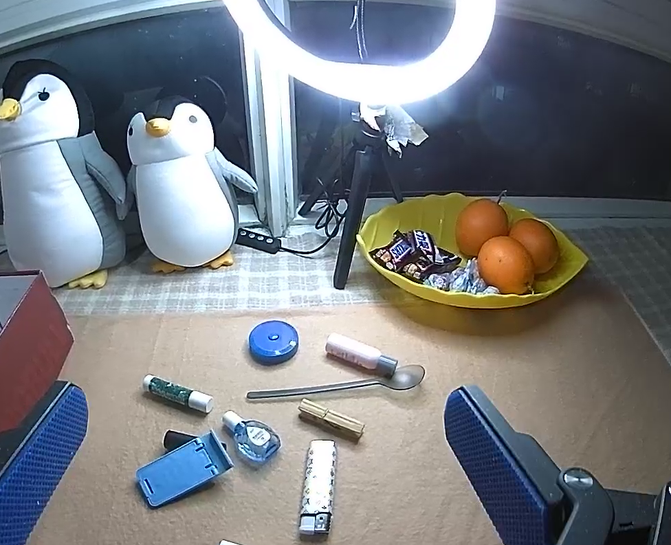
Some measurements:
Compare the depth of the spot at pixel (40, 23) and the blue phone stand located at (183, 468). Which is farther? Answer in a sentence. Answer: The spot at pixel (40, 23), it's more distant.
how far away is the spoon located at (338, 385) from the camera in this shot
A rough figure will do. Answer in a sentence. Answer: I'd estimate 39 cm.
Range to the lighter located at (319, 487)? A rough figure will do. Tell me briefly. Answer: Close to 30 cm.
depth of the pink-capped bottle located at (359, 353)
A rough figure will do. Answer in a sentence. Answer: I'd estimate 40 cm.
distance from camera to the tripod located at (359, 189)? A rough figure will do. Tell me briefly. Answer: Close to 47 cm.
What depth does the camera see the small blue bottle located at (256, 437) at? A rough figure will do. Tell me briefly. Answer: Somewhere near 32 cm.
Check if the wooden clip located at (331, 420) is closer to camera than the blue round case located at (274, 341). Answer: yes
